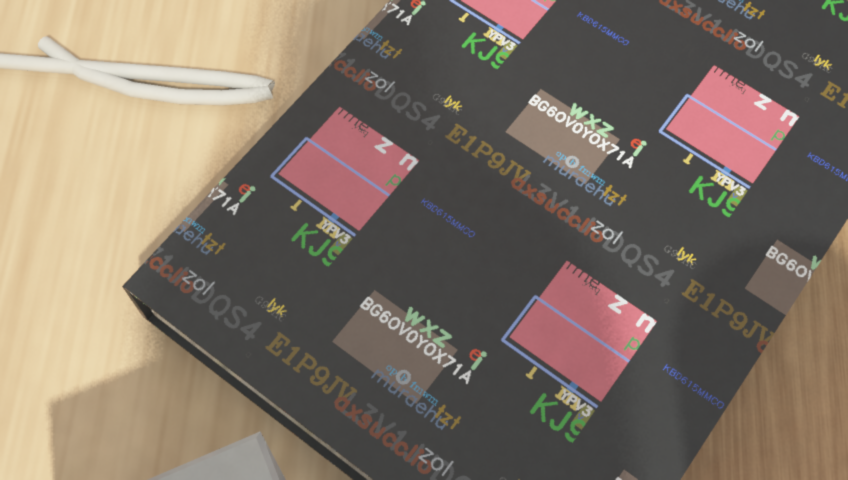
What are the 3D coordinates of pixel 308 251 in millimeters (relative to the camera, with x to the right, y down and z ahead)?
(-27, 3, 239)

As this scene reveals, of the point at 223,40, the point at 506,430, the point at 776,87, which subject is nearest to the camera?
the point at 506,430

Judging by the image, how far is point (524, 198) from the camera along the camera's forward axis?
0.245m

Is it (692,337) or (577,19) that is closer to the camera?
(692,337)

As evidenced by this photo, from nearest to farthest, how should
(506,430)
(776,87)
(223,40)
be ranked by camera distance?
(506,430) < (776,87) < (223,40)

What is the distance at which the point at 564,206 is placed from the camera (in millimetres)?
245

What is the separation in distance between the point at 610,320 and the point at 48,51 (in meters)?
0.166

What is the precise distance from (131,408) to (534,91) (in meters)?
0.124

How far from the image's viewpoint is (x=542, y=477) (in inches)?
8.63

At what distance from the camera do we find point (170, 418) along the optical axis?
24.5 cm

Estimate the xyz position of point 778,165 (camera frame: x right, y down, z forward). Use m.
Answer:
(0.086, -0.018, 0.251)

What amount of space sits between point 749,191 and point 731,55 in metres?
0.038

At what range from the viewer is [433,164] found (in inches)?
9.78

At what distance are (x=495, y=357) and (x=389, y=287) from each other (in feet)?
0.095

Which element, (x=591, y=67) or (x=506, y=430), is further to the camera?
(x=591, y=67)

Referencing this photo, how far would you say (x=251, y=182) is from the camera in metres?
0.245

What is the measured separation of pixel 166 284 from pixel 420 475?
0.235 ft

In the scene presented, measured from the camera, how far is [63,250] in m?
0.261

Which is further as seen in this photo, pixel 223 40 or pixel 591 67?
pixel 223 40

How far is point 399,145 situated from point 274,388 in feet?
0.217

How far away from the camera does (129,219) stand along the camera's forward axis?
0.265 metres

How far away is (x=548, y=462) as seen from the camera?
0.724 ft

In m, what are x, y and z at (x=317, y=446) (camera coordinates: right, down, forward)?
(-0.025, 0.048, 0.242)
